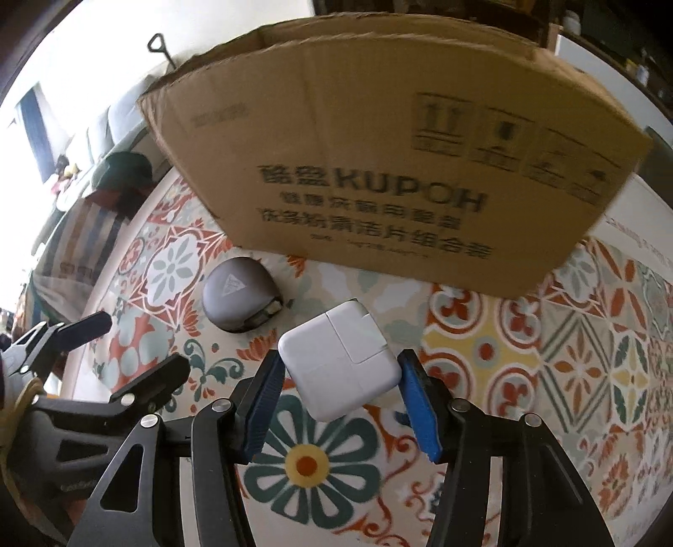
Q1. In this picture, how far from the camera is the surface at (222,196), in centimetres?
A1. 13.7 cm

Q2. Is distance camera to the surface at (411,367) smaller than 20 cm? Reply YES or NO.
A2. YES

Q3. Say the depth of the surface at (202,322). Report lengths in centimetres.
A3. 18.0 cm

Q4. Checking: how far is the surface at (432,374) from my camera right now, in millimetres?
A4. 145 mm

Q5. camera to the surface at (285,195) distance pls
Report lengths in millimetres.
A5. 125 mm

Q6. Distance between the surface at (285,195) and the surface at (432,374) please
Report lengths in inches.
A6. 5.2 in

